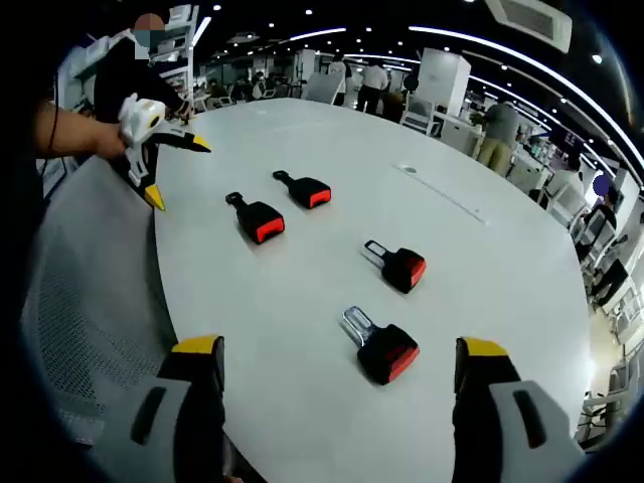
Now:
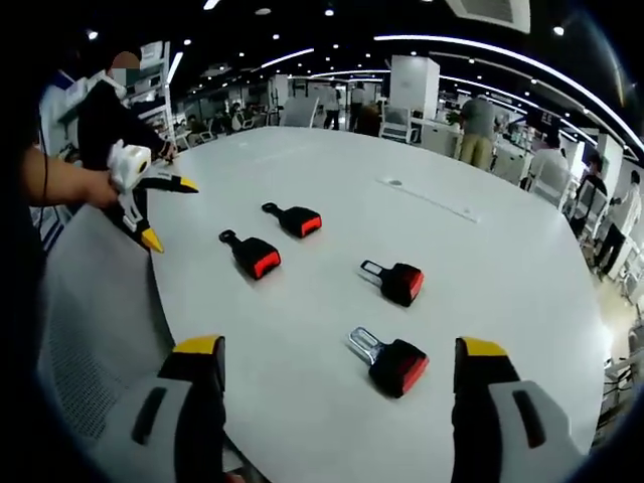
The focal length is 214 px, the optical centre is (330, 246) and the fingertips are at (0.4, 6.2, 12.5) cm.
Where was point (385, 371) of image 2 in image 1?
[375, 356]
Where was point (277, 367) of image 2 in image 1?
[266, 338]
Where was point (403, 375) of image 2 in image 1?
[391, 362]
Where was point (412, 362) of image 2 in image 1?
[402, 350]
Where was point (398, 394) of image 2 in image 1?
[385, 382]
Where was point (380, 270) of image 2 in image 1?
[384, 252]
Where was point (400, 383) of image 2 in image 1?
[388, 370]
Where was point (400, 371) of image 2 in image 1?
[390, 358]
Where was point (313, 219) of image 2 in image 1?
[323, 192]
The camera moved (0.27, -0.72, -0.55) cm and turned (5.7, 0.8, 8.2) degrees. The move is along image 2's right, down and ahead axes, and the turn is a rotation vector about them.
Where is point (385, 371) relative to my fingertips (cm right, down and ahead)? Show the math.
Match in image 1: (375, 356)
Lens distortion: too large to triangulate
Depth ≈ 16.7 cm
Right of the camera ≈ 5.1 cm
Down from the camera ≈ 11.5 cm
From the fingertips = (right, down, depth) − fingertips = (5.1, 11.5, 16.7) − (0.4, 6.2, 12.5) = (4.7, 5.3, 4.2) cm
Between the fingers? no
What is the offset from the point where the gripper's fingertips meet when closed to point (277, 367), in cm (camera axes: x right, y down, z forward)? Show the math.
Match in image 1: (266, 338)
Lens distortion: too large to triangulate
Depth ≈ 19.4 cm
Right of the camera ≈ -5.6 cm
Down from the camera ≈ 12.8 cm
From the fingertips = (right, down, depth) − fingertips = (-5.6, 12.8, 19.4) − (0.4, 6.2, 12.5) = (-6.0, 6.6, 6.9) cm
Between the fingers? no
